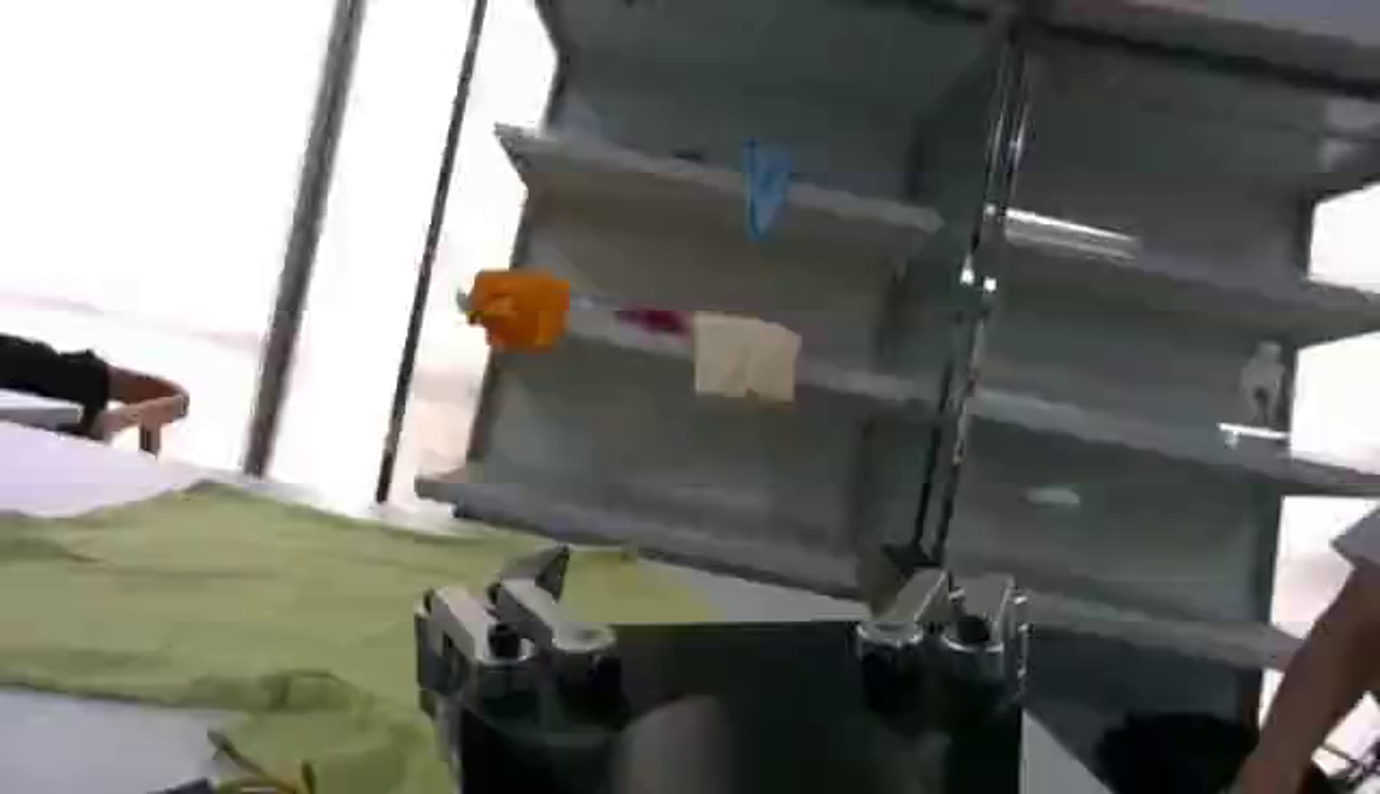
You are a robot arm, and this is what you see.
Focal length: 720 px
front-most of the cloth at (744, 346), the green fabric at (212, 596): the green fabric
the cloth at (744, 346) width estimate: 0.19 m
